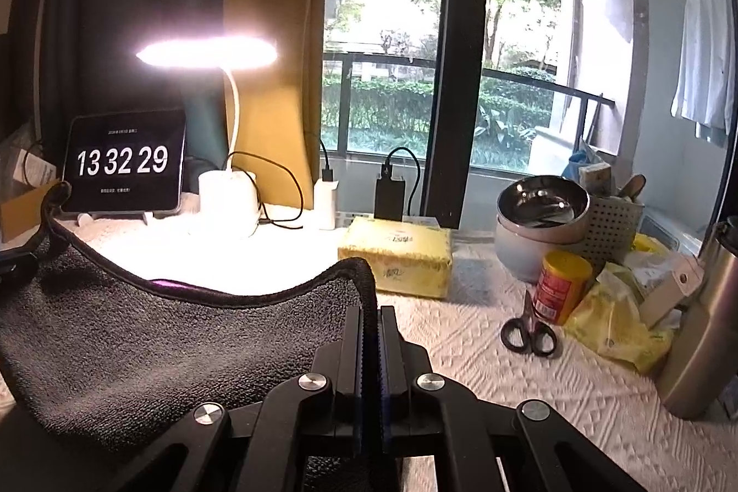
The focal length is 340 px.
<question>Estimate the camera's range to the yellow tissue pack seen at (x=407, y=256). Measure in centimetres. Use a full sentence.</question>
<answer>Along the camera's viewing axis, the yellow tissue pack seen at (x=407, y=256) is 34.0 centimeters out.</answer>
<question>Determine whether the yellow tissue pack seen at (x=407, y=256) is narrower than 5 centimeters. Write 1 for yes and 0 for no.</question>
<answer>0</answer>
